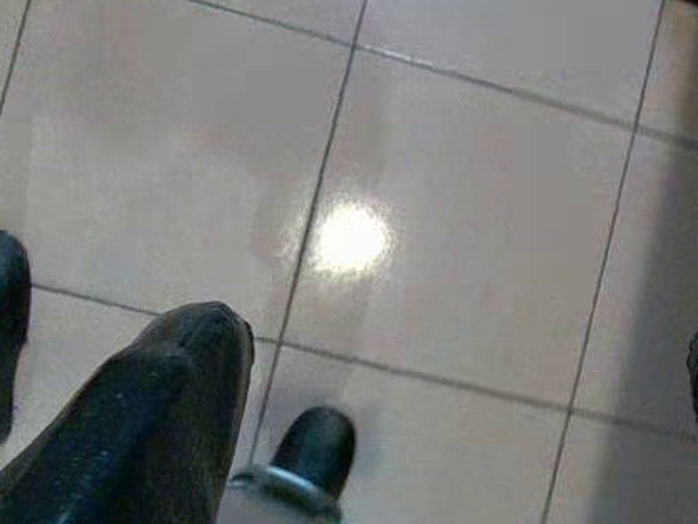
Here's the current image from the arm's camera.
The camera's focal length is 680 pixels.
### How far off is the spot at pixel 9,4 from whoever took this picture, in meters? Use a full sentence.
The spot at pixel 9,4 is at a depth of 0.648 m.

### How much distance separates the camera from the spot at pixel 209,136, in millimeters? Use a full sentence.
The z-distance from the camera to the spot at pixel 209,136 is 649 mm.

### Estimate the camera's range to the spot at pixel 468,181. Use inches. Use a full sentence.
Along the camera's viewing axis, the spot at pixel 468,181 is 25.5 in out.

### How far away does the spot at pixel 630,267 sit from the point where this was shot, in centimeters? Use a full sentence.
The camera sees the spot at pixel 630,267 at a depth of 64.7 cm.

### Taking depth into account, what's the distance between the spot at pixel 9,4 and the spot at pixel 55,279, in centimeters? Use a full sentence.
The spot at pixel 9,4 and the spot at pixel 55,279 are 25.0 cm apart.

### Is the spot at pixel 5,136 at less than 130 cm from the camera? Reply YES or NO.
YES

